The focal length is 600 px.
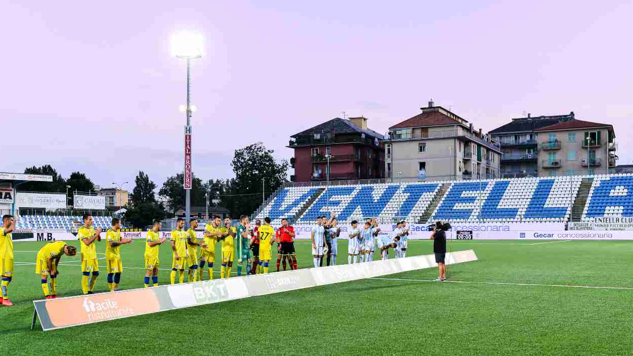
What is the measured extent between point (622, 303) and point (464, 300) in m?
3.42

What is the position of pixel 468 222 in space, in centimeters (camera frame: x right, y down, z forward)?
(1514, 441, 5989)

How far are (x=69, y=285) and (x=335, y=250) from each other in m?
10.6

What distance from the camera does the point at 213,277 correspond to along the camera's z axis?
20.8 m

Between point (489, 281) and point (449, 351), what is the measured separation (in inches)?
391

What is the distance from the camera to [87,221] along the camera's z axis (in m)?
14.6

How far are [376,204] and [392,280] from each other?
50.9 meters

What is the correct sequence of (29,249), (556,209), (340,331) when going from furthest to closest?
(556,209)
(29,249)
(340,331)

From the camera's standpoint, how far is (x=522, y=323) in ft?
36.0

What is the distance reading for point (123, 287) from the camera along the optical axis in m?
18.0

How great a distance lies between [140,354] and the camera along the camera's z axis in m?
8.76

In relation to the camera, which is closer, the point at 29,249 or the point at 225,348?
the point at 225,348

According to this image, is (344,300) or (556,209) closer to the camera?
(344,300)

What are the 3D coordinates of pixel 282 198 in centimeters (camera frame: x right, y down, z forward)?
(-437, 273, 7812)

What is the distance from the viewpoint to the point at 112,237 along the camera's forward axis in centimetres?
1529

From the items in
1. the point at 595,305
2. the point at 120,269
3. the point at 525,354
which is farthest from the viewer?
the point at 120,269

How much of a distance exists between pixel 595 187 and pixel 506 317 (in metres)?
56.2

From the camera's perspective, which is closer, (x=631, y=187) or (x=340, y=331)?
(x=340, y=331)

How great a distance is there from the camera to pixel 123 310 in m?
11.6

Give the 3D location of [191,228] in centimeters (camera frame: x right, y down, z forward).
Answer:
(-363, 146, 1737)

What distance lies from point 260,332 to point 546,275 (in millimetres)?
12623

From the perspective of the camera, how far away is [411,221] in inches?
2508

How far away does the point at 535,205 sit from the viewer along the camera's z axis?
200ft
